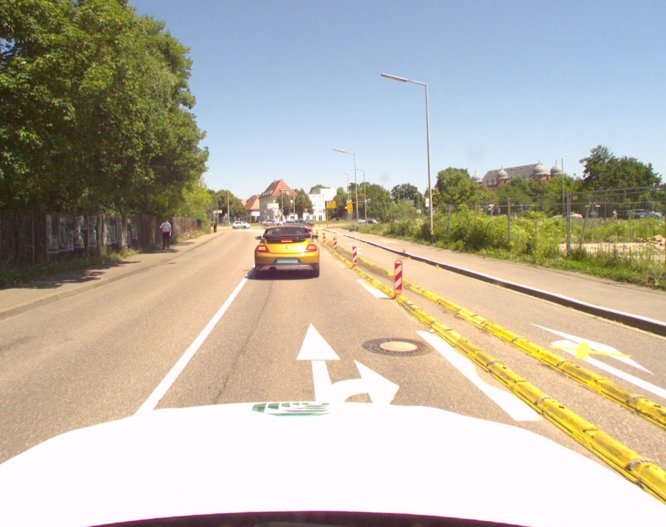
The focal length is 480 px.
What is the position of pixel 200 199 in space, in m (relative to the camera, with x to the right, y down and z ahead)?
(-9.01, -4.21, 30.99)

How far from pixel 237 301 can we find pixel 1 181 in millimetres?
6000

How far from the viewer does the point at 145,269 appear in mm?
16239

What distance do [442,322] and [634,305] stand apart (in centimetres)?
358

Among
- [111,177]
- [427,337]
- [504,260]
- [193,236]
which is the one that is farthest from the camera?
[193,236]

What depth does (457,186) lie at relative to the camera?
1627 inches

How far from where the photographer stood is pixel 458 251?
20.7 metres

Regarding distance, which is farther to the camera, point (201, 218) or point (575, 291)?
point (201, 218)

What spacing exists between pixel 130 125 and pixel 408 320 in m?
8.56

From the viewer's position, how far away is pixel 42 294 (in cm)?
1030

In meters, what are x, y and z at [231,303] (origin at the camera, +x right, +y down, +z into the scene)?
(-2.05, 0.75, 9.30)

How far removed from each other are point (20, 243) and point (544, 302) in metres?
13.6

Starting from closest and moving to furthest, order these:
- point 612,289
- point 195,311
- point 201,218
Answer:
point 195,311 → point 612,289 → point 201,218

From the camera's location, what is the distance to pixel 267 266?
12162 mm

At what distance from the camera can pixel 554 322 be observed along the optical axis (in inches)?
305

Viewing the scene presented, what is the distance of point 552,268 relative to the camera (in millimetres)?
13637

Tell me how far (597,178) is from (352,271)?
65833mm

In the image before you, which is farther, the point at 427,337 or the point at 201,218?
the point at 201,218

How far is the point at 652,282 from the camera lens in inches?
409

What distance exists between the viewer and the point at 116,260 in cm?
1891

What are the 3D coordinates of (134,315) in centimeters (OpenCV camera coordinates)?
(-357, 91, 828)

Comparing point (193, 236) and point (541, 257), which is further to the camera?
point (193, 236)

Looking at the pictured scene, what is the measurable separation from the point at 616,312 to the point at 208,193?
31.6 meters
